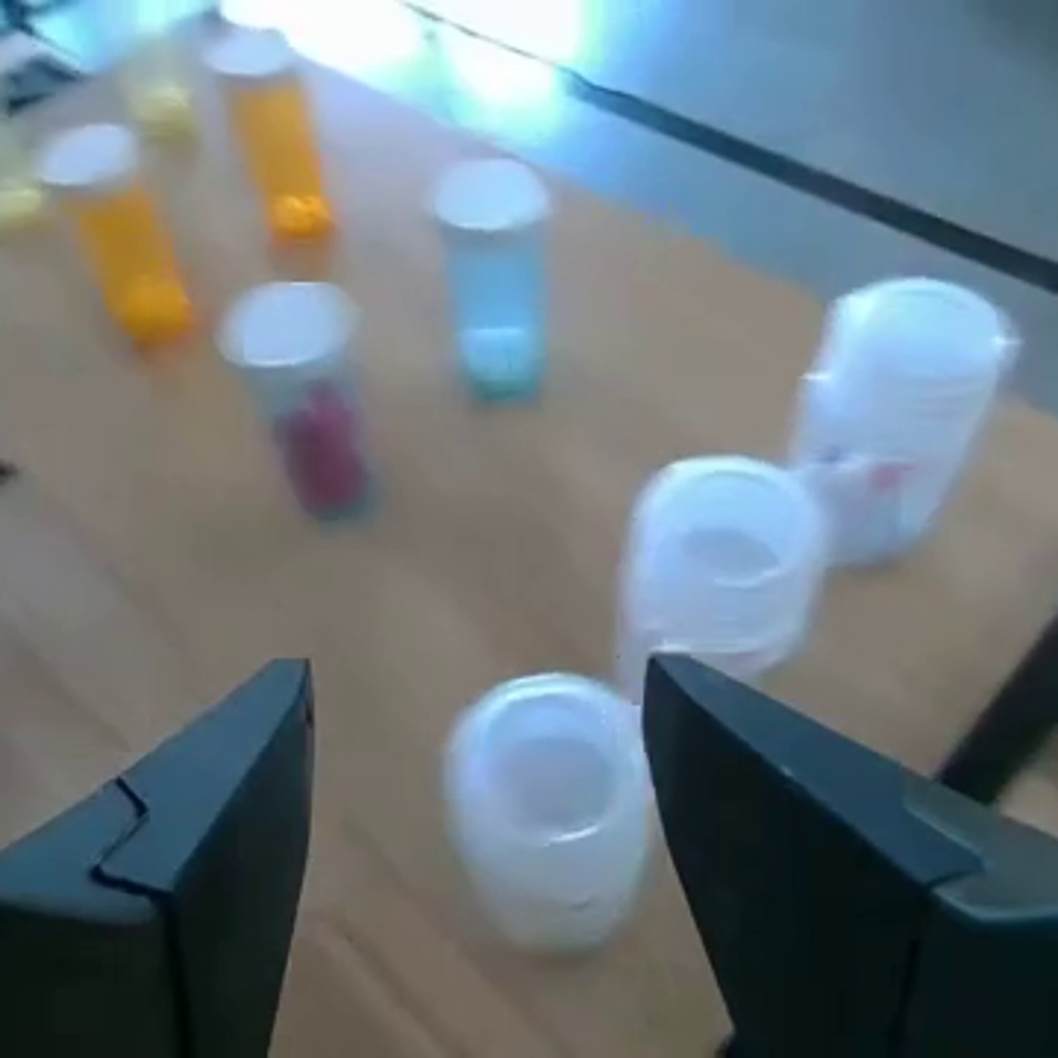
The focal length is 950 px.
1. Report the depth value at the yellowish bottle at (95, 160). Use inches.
Roughly 9.9 inches.
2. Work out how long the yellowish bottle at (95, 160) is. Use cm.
Roughly 6.5 centimetres.
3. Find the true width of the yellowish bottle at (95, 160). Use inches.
Roughly 1.0 inches.
